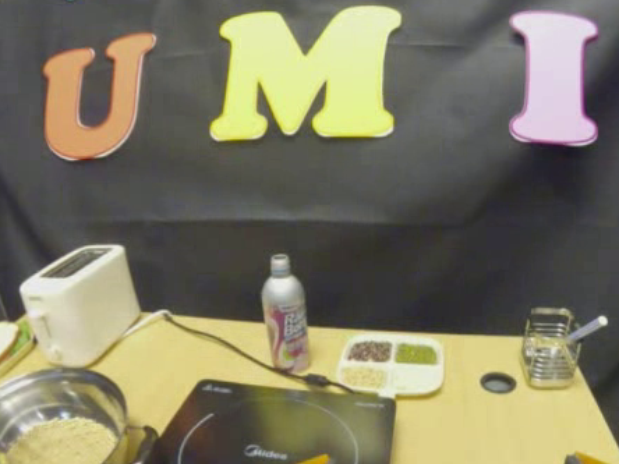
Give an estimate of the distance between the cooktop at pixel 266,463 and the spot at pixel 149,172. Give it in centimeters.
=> Estimated: 71.2 centimeters.
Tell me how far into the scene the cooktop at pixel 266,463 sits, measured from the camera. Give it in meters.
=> The depth is 0.415 meters.
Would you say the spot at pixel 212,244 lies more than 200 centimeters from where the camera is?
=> no
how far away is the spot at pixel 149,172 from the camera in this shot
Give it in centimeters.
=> Maybe 91.7 centimeters.
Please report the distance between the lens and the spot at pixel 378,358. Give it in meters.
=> It's about 0.662 meters away.
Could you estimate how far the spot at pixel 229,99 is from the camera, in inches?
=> I'd estimate 33.6 inches.
